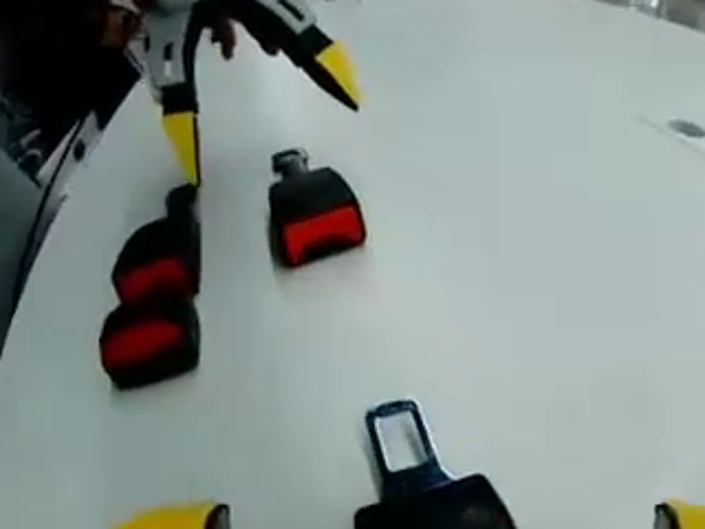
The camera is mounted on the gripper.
Checking: how far is the spot at (x=234, y=100) from my camera right now? Answer in centimeters. about 55.5 cm
Checking: how far is the spot at (x=617, y=479) from my camera right now? Answer in centimeters. about 13.6 cm
Checking: how far is the spot at (x=545, y=122) from my camera right now? Answer in centimeters. about 37.1 cm
Checking: how far is the spot at (x=516, y=261) from my camera right now? Answer in centimeters. about 23.7 cm
Checking: how far is the spot at (x=205, y=175) from my camera right now? Answer in centimeters. about 38.9 cm
Checking: how far is the spot at (x=179, y=7) from my camera right now? Answer in centimeters. about 26.7 cm
Report the point-to-point distance between the spot at (x=205, y=175) and the spot at (x=545, y=122). Answer in centimeters. about 29.9 cm
